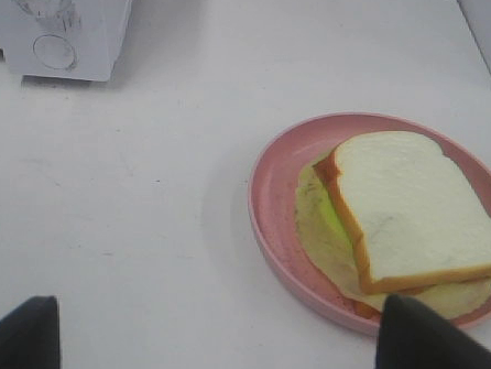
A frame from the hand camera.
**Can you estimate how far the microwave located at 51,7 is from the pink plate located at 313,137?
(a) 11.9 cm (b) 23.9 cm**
(b) 23.9 cm

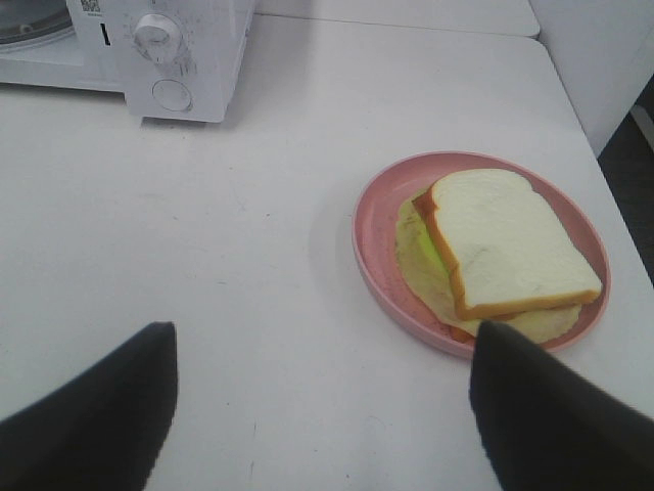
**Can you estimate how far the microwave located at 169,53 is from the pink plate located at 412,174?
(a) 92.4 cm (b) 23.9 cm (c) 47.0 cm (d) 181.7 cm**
(b) 23.9 cm

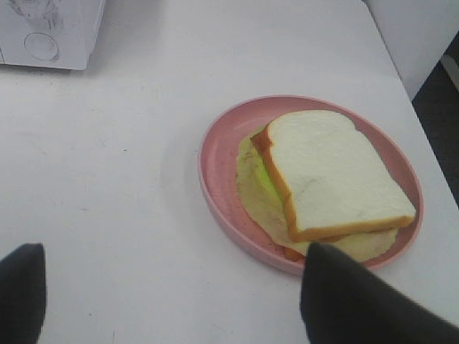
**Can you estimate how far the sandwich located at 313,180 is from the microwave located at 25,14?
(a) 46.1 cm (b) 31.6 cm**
(b) 31.6 cm

